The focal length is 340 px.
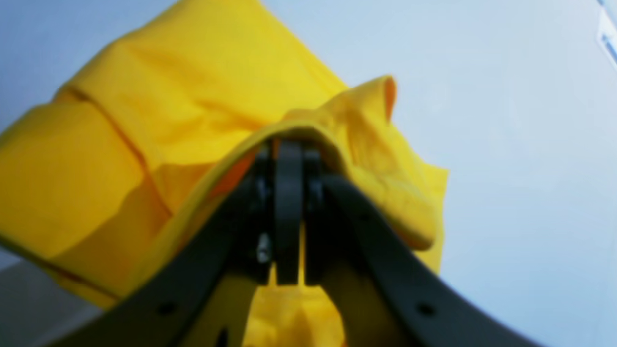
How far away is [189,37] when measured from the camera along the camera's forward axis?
0.165m

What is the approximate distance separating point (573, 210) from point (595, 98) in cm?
14.6

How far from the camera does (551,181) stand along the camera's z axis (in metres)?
0.332

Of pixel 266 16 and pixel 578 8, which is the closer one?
pixel 266 16

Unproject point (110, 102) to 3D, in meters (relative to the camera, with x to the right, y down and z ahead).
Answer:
(-0.084, -0.030, 0.140)

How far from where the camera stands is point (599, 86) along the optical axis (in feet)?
1.338

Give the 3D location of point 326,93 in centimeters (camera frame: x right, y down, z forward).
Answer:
(1.1, -4.9, 21.0)

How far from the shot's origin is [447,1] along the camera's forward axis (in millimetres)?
291

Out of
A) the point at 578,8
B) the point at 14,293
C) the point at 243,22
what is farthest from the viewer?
the point at 578,8

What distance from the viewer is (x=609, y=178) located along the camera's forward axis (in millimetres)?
393

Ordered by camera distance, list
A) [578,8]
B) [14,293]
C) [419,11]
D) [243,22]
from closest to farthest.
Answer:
[14,293] → [243,22] → [419,11] → [578,8]

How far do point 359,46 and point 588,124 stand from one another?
31.2 centimetres

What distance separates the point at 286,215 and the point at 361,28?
0.191 m

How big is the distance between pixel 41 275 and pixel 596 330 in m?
0.476

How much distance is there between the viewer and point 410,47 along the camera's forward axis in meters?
0.260

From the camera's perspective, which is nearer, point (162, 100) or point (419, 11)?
point (162, 100)

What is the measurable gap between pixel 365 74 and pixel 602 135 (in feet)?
1.109

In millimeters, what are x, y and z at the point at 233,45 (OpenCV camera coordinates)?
(-40, -67, 179)

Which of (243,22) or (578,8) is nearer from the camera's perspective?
(243,22)

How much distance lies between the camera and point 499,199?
29.1cm

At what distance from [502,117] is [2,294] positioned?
0.358m

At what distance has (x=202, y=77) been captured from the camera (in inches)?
6.48

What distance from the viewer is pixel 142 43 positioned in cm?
15.2
